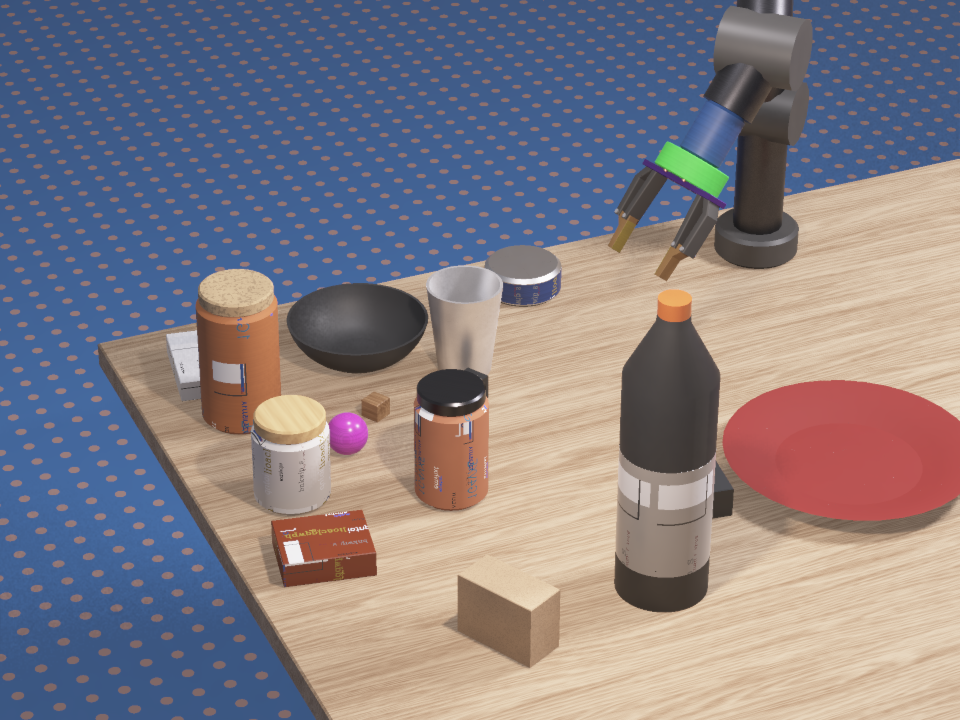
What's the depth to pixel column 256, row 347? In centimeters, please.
267 cm.

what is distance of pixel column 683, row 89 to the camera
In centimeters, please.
499 cm.

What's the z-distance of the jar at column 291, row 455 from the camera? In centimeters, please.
256 cm.

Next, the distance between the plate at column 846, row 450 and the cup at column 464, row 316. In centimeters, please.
41 cm.

